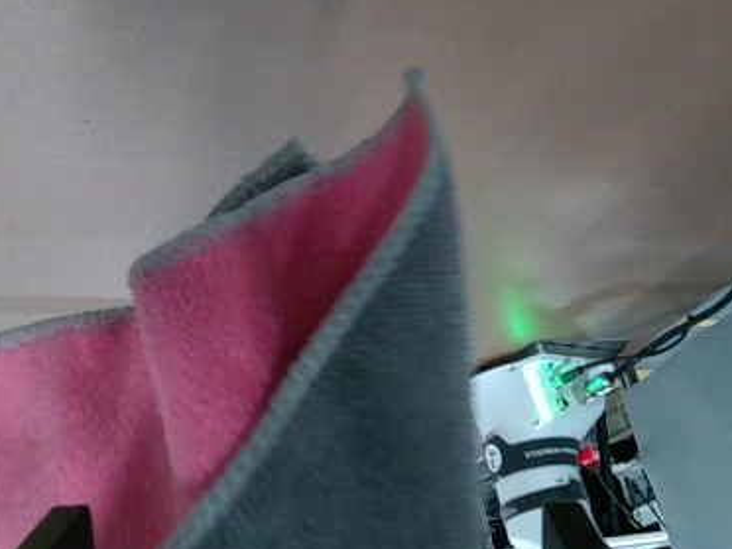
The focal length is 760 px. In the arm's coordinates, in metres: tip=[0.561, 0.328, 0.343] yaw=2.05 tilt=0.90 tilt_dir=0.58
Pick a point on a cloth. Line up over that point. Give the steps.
Cloth: at (268, 485)
Going straight down, the gripper lands at: (311, 424)
Offset right in the image ≈ -0.010 m
Offset up in the image ≈ 0.000 m
Image right, in the arm's axes = (cos(yaw), sin(yaw)) = (cos(2.05), sin(2.05)) = (-0.461, 0.887)
Image up, in the arm's axes = (-sin(yaw), cos(yaw)) = (-0.887, -0.461)
Move = offset right × image right + offset up × image up = -0.010 × (-0.461, 0.887) + 0.000 × (-0.887, -0.461) = (0.005, -0.009) m
Target = tip + move = (0.561, 0.328) + (0.005, -0.009) = (0.566, 0.319) m
Length of the move = √(0.005² + (-0.009)²) = 0.010 m
Already lined up (within 0.02 m)? 0.010 < 0.02, so yes
